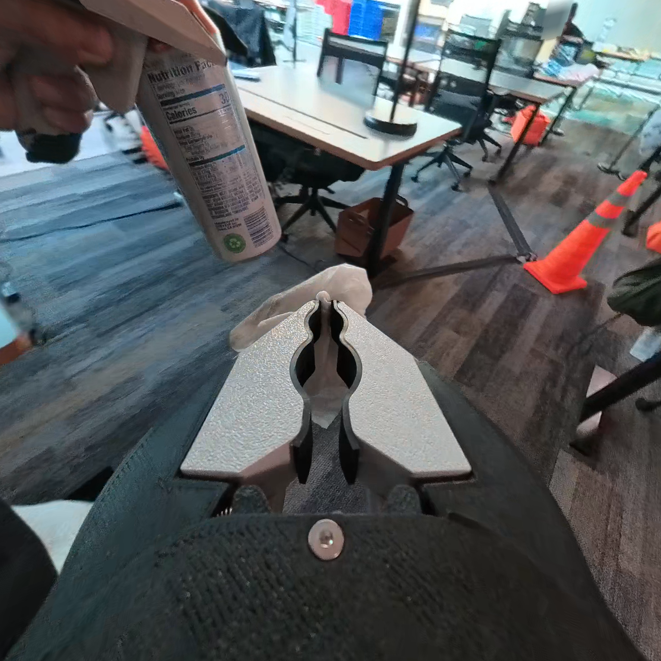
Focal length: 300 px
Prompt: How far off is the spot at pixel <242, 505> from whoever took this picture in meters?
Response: About 0.06 m.

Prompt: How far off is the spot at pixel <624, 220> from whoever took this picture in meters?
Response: About 2.86 m.

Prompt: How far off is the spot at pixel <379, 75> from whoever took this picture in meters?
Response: About 1.66 m.

